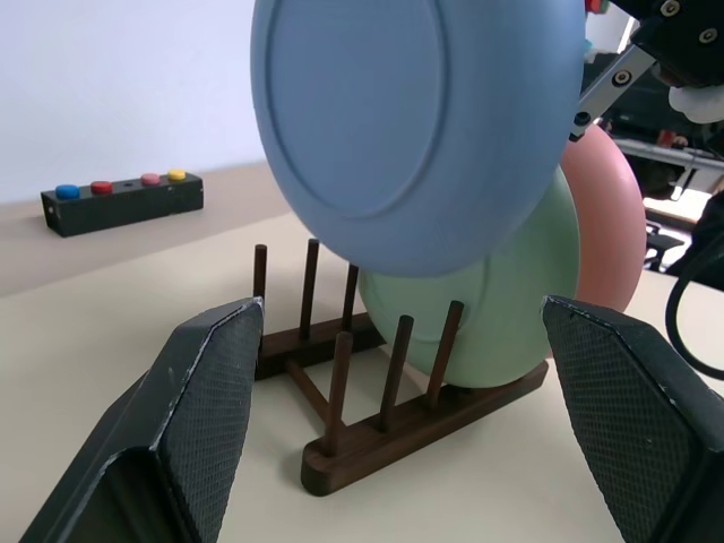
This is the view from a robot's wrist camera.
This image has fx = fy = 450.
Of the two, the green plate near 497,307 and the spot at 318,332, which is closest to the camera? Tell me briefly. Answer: The green plate near 497,307, I think.
